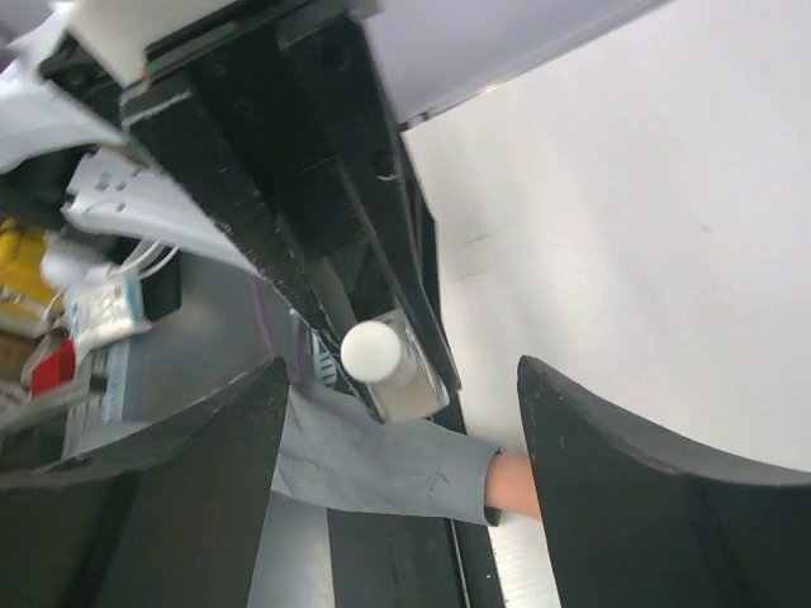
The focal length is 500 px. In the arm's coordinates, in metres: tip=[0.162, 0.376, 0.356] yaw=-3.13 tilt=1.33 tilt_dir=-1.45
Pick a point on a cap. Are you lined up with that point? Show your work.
Cap: at (371, 348)
Where the gripper would land if lowered vertically: (402, 368)
Error right in the picture ~ 0.003 m
Error up in the picture ~ -0.003 m
Picture right, in the arm's axes = (cos(yaw), sin(yaw)) = (cos(-3.13), sin(-3.13)) = (-1.000, -0.012)
Picture up, in the arm's axes = (-sin(yaw), cos(yaw)) = (0.012, -1.000)
Move = error right * picture right + error up * picture up = 0.003 * (-1.000, -0.012) + (-0.003) * (0.012, -1.000) = (-0.003, 0.003) m
Target = tip + move = (0.162, 0.376) + (-0.003, 0.003) = (0.159, 0.379) m
Length of the move = sqrt((-0.003)**2 + 0.003**2) = 0.004 m
Lined up (within 0.02 m)? 0.004 < 0.02, so yes
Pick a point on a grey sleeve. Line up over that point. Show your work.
Grey sleeve: at (380, 462)
Where the gripper would land if lowered vertically: (402, 368)
Error right in the picture ~ -0.160 m
Error up in the picture ~ 0.016 m (measured parallel to the ground, though from here the point appears below the landing spot)
Picture right, in the arm's axes = (cos(yaw), sin(yaw)) = (cos(-3.13), sin(-3.13)) = (-1.000, -0.012)
Picture up, in the arm's axes = (-sin(yaw), cos(yaw)) = (0.012, -1.000)
Move = error right * picture right + error up * picture up = -0.160 * (-1.000, -0.012) + 0.016 * (0.012, -1.000) = (0.160, -0.014) m
Target = tip + move = (0.162, 0.376) + (0.160, -0.014) = (0.322, 0.362) m
Length of the move = sqrt(0.160**2 + (-0.014)**2) = 0.161 m
Lined up already (within 0.02 m)? 0.161 >= 0.02, so no
